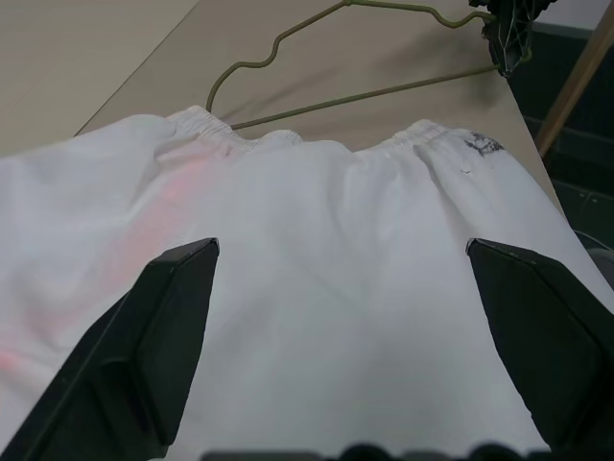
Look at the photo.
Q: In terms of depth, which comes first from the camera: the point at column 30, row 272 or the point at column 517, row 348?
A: The point at column 517, row 348
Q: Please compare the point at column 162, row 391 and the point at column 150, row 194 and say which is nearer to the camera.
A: The point at column 162, row 391
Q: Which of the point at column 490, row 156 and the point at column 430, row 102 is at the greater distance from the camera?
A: The point at column 430, row 102
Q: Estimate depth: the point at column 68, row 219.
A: 0.235m
